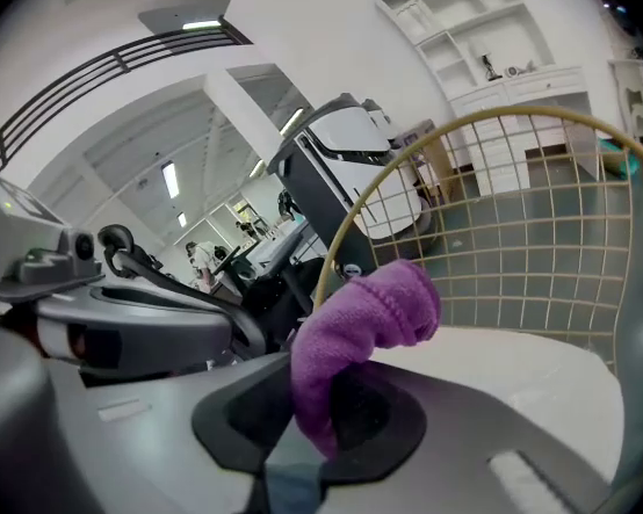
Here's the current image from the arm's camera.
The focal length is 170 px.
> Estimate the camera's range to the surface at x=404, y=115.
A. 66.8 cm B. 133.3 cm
B. 133.3 cm
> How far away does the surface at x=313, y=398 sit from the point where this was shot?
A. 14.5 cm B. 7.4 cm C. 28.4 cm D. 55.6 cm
B. 7.4 cm
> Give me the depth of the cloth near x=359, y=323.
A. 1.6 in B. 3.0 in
B. 3.0 in
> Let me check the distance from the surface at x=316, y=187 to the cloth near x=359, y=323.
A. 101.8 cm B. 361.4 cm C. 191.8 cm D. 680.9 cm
A. 101.8 cm
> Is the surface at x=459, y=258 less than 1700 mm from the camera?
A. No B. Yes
B. Yes
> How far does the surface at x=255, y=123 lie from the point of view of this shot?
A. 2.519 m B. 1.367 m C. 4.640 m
B. 1.367 m
